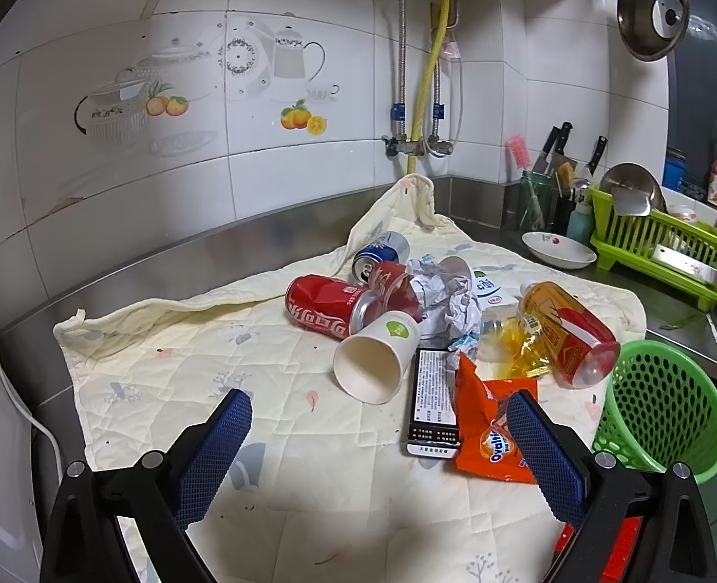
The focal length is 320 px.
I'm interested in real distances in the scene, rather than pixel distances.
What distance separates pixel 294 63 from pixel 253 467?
574mm

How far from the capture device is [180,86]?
0.321 metres

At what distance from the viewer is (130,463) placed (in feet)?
0.688

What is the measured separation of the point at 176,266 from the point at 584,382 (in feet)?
1.774

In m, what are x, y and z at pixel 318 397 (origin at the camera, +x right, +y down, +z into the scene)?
(-0.040, 0.104, 0.301)

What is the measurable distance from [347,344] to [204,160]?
0.345m

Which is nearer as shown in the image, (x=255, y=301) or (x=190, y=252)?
(x=190, y=252)

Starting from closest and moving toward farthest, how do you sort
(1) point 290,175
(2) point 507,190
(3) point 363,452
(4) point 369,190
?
(3) point 363,452, (1) point 290,175, (4) point 369,190, (2) point 507,190

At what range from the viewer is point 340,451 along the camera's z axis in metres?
0.245

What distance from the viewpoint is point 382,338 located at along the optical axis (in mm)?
270

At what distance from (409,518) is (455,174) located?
878 mm

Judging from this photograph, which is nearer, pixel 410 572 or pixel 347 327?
pixel 410 572

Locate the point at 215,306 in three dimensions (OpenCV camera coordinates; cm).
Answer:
(-21.0, 2.0, 43.4)

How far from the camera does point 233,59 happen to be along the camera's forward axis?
0.358m

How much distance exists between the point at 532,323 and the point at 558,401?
0.089 metres

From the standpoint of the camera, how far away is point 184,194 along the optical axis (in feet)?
1.298

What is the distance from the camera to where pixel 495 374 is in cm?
31.2

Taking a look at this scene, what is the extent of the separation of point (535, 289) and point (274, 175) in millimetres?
437

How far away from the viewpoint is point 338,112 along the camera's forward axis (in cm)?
53.8

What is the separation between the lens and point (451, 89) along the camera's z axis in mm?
734

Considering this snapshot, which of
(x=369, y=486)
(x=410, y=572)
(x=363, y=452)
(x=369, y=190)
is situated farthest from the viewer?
(x=369, y=190)

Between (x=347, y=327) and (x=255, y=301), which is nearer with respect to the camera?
(x=347, y=327)

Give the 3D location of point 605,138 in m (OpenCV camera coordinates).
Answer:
(0.720, -0.468, 0.642)
